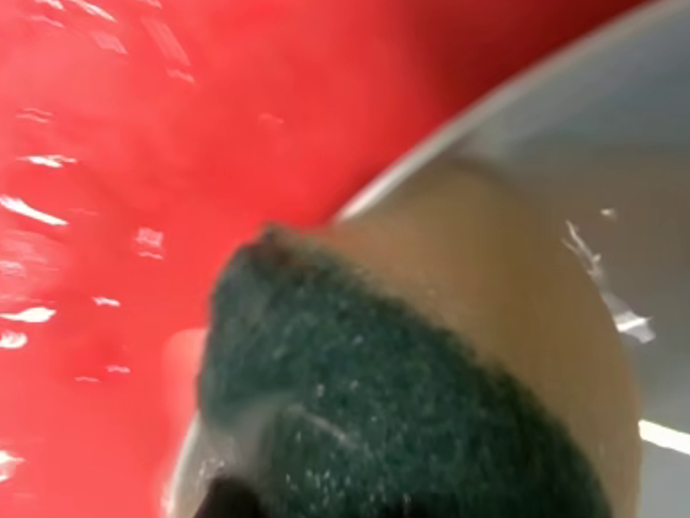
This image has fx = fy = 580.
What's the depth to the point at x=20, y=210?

0.08 metres

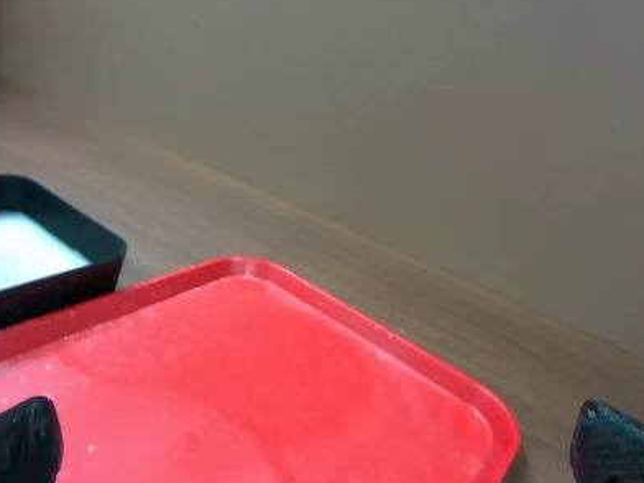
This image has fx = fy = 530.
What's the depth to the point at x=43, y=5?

0.87 metres

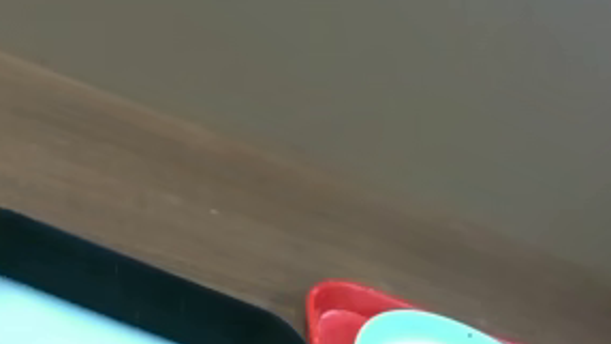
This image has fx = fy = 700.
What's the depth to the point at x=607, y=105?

0.68 metres

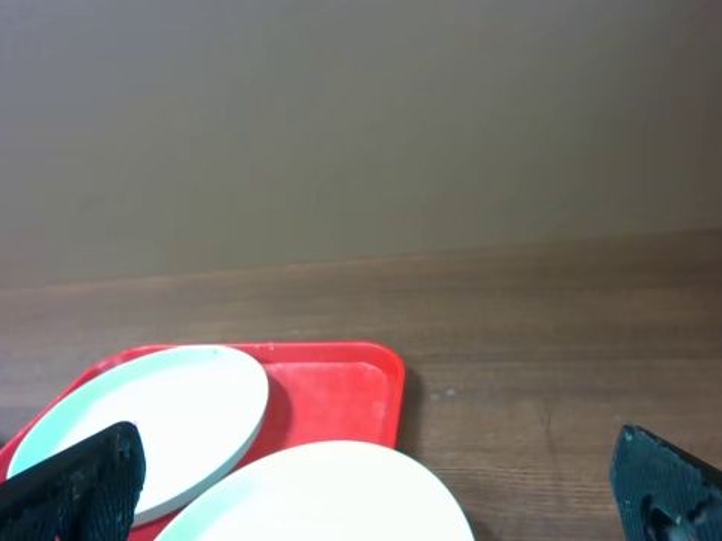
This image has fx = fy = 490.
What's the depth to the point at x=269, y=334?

0.50 metres

